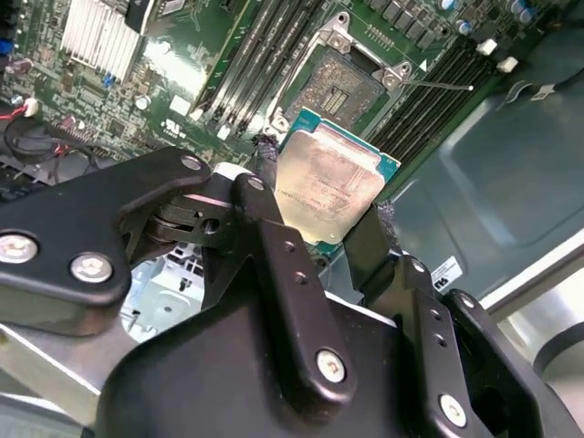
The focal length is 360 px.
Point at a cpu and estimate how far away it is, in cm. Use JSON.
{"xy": [330, 182], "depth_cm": 14.1}
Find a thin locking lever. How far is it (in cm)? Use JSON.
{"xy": [447, 84], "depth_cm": 25.8}
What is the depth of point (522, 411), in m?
0.083
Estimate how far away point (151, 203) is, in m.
0.086
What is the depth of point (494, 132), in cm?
24.6
